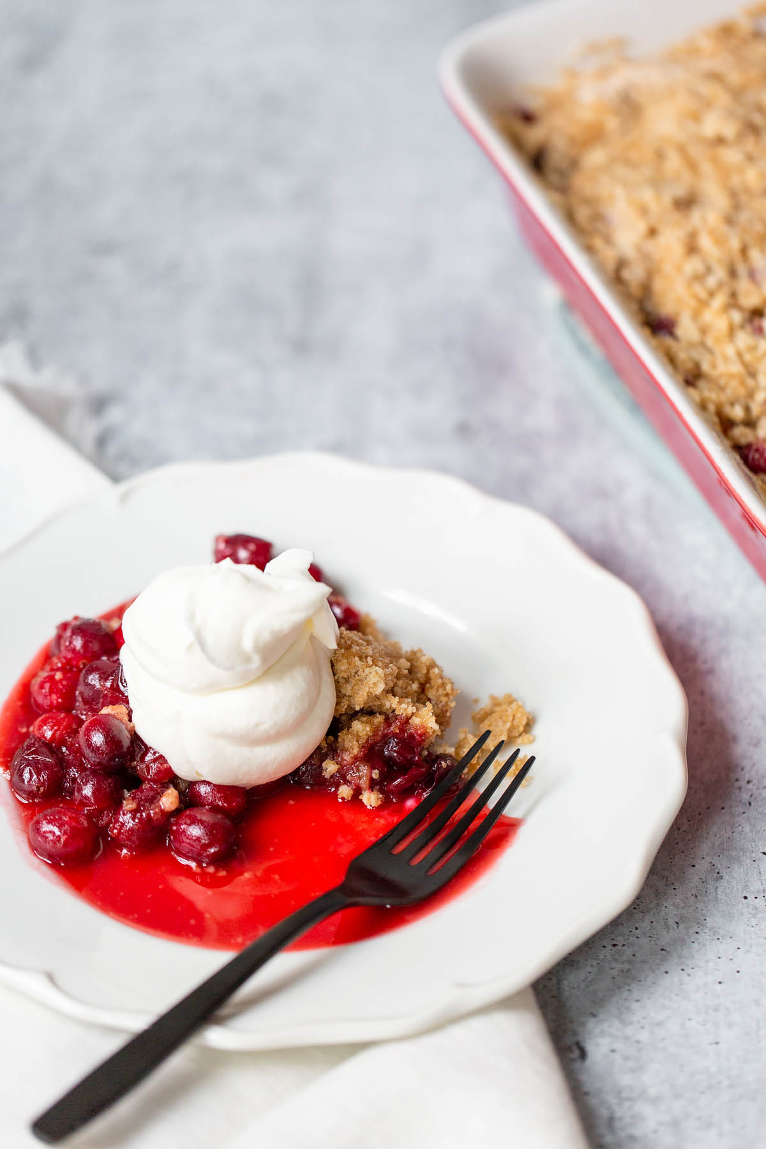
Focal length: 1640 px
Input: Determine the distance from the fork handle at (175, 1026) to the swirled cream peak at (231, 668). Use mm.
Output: 102
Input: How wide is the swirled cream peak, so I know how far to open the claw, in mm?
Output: 63
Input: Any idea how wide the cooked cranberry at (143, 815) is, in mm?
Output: 15
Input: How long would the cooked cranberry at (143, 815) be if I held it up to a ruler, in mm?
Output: 23
